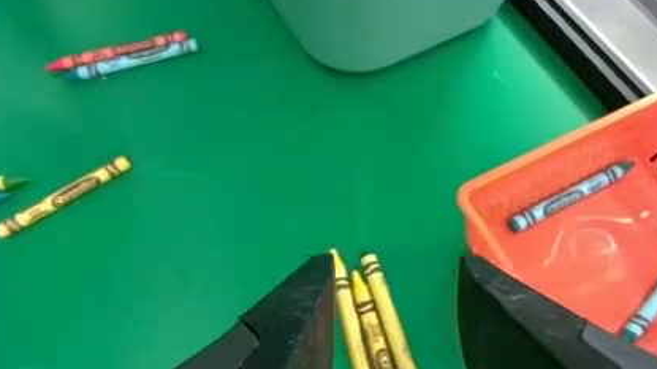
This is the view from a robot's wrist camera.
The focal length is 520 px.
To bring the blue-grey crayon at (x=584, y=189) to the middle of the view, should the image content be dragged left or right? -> Left.
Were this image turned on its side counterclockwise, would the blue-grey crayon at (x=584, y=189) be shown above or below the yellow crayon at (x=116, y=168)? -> Above.
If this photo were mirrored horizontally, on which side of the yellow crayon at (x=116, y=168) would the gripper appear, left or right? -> Left.
